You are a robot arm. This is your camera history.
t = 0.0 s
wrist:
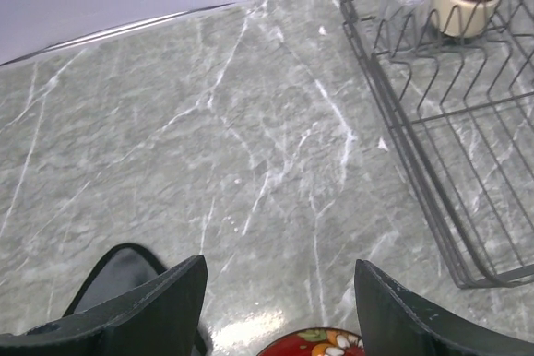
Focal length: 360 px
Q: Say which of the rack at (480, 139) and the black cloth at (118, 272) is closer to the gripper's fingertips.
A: black cloth
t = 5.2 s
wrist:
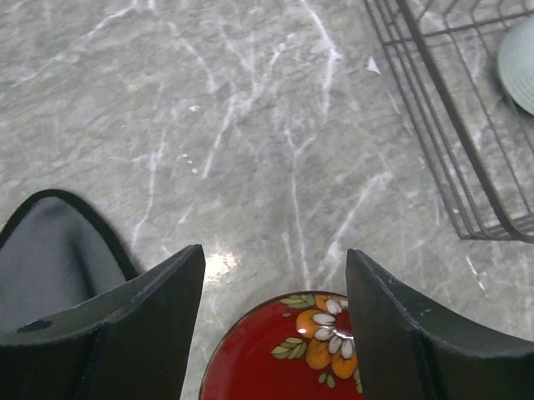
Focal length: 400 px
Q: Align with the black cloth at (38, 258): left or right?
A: left
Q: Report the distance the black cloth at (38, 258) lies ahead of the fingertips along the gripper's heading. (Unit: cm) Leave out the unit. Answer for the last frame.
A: 8.2
